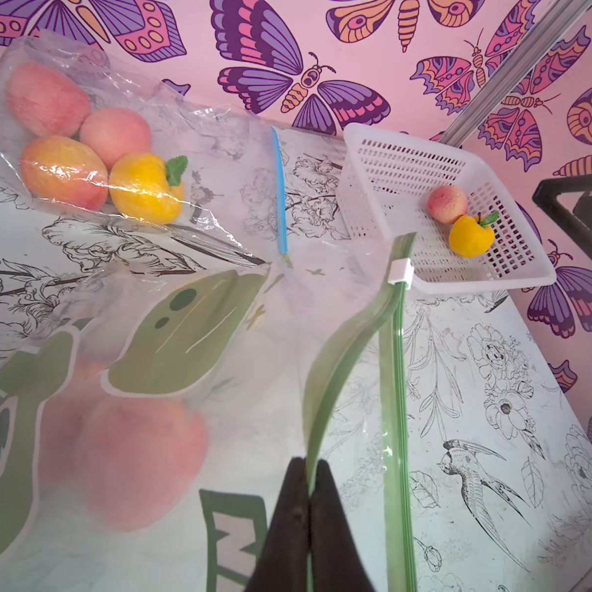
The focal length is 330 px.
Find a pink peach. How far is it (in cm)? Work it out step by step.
Pixel: (114, 132)
Edges: (104, 108), (123, 155)
Size in pixels = sqrt((123 - 104)**2 + (155 - 108)**2) = 51 px
Physical size ~ 5.5 cm
Distance from the camera = focal length * physical size / size in pixels = 330 * 5.5 / 51 = 35.6 cm
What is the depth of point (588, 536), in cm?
45.3
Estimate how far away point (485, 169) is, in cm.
63.1
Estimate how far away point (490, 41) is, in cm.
61.4
